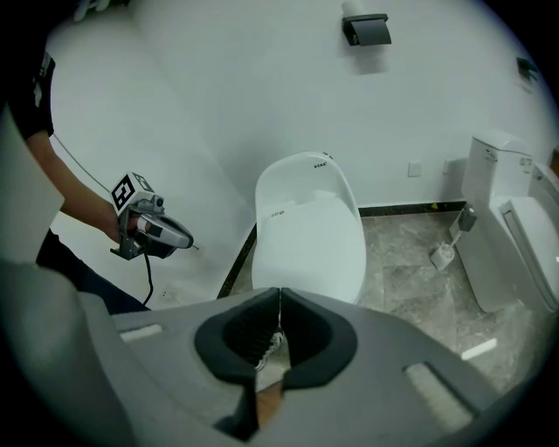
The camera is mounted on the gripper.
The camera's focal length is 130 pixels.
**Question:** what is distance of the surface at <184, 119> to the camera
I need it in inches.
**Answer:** 26.4 in.

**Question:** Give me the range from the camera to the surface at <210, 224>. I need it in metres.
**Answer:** The camera is 0.879 m from the surface at <210, 224>.

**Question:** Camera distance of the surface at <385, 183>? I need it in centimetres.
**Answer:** 66.0 cm from the camera.

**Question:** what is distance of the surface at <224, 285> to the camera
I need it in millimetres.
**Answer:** The depth is 906 mm.

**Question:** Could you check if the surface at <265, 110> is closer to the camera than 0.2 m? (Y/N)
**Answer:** N

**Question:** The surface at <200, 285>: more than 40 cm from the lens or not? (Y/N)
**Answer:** Y

